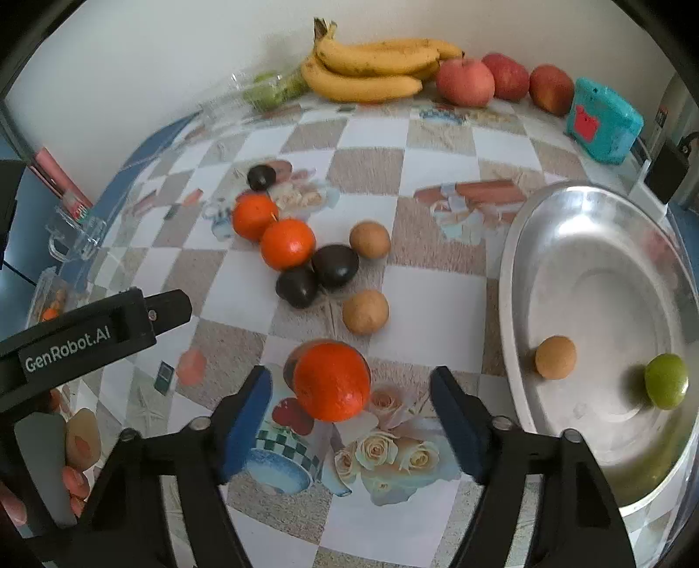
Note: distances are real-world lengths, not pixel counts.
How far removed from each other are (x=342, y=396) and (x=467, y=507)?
99mm

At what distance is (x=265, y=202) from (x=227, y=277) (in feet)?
0.217

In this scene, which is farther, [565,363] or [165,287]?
[165,287]

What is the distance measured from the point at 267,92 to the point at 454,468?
0.455 meters

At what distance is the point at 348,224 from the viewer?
0.193 metres

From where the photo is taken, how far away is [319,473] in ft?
0.423

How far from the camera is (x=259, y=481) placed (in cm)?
13.0

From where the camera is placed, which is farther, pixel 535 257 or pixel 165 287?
pixel 165 287

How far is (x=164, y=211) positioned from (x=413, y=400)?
340 mm

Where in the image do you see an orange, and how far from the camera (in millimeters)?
(331, 381), 117 millimeters

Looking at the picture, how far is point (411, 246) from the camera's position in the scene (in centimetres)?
17.6

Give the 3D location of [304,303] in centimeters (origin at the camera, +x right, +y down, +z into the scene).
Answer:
(-2.7, 0.2, 16.3)

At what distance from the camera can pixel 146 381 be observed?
0.174 m

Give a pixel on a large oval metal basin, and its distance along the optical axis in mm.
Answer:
(516, 262), 126 mm

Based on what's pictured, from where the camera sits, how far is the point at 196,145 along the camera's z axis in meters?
0.316

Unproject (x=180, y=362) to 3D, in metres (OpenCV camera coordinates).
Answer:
(-0.130, 0.048, 0.175)

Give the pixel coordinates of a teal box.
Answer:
[605, 120]

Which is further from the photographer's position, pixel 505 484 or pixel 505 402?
pixel 505 402

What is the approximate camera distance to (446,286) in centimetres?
16.0

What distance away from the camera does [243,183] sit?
246mm
